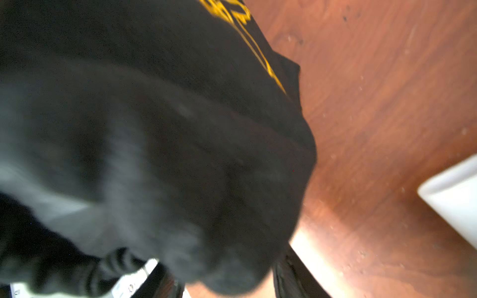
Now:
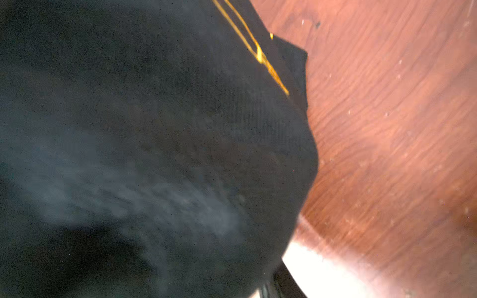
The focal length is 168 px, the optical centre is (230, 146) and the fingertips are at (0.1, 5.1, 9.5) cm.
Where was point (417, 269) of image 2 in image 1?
[369, 235]
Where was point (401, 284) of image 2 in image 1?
[358, 248]
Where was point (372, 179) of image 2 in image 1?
[339, 168]
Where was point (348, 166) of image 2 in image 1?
[323, 158]
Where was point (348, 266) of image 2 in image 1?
[321, 237]
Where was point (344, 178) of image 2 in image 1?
[319, 168]
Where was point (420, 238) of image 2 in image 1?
[372, 212]
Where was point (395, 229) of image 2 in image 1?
[355, 206]
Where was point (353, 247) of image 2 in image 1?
[325, 222]
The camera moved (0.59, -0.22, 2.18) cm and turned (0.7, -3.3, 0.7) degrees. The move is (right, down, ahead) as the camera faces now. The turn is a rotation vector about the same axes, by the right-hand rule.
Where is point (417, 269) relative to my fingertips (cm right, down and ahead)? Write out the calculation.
Same point in image 1: (369, 235)
Lens distortion: small
Corrected for the turn = (369, 235) rotated by (-0.7, 3.3, -0.7) degrees = (388, 241)
Shift in x = 388 - 417 = -29 px
Pixels from centre = 388 - 230 = 158 px
Depth = (focal length * move right - pixels from centre * move ahead) / shift = (168 * 0.59 - 158 * 2.18) / (-29) = (99.12 - 344.44) / (-29) = -245.32 / (-29) = 8.5 cm
Right of the camera: about 9.6 cm
Down from the camera: about 5.8 cm
From the fingertips = (right, down, depth) - fingertips = (9.6, 5.8, 8.5) - (0.1, 5.1, 9.5) = (9.5, 0.7, -1.0) cm
Between the fingers? no
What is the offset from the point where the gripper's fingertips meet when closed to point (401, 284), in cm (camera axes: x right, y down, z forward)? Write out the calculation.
Same point in image 1: (358, 248)
Lens distortion: small
Corrected for the turn = (358, 248) rotated by (-0.7, 3.3, -0.7) degrees = (376, 254)
Shift in y = 254 - 284 = -30 px
Pixels from centre = 254 - 146 = 108 px
Depth = (focal length * move down - pixels from centre * move ahead) / shift = (168 * (-0.22) - 108 * 2.18) / (-30) = (-36.96 - 235.44) / (-30) = -272.4 / (-30) = 9.1 cm
Right of the camera: about 9.3 cm
Down from the camera: about 7.0 cm
From the fingertips = (right, down, depth) - fingertips = (9.3, 7.0, 9.1) - (0.1, 5.1, 9.5) = (9.2, 1.9, -0.4) cm
Between the fingers? no
